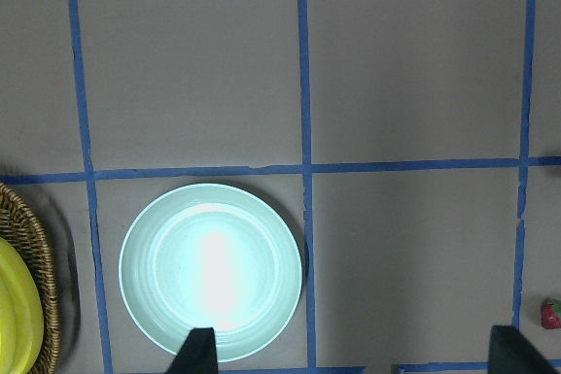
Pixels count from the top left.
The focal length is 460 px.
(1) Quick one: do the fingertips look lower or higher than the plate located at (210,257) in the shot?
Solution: lower
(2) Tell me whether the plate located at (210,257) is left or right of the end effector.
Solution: left
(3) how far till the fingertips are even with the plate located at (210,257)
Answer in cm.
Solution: 33.5 cm
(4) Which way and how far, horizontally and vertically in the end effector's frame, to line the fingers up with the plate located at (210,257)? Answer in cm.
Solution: 13.9 cm to the left, then 6.1 cm down
